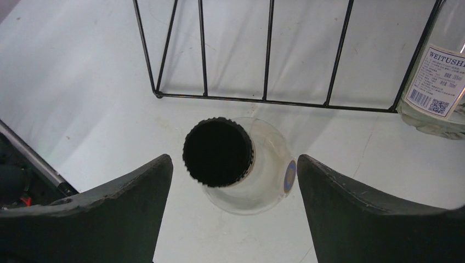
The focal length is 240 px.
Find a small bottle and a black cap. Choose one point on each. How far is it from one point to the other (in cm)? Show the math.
Small bottle: pixel (431, 103), depth ≈ 25.0 cm
Black cap: pixel (218, 150), depth ≈ 9.5 cm
Offset across the image ≈ 22.1 cm
Depth offset = 25.0 - 9.5 = 15.5 cm
Total distance = √(offset across the image² + depth offset²) = √(22.1² + 15.5²) = 27.0 cm
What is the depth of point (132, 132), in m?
0.373
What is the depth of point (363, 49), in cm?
35.1
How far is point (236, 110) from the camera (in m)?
0.358
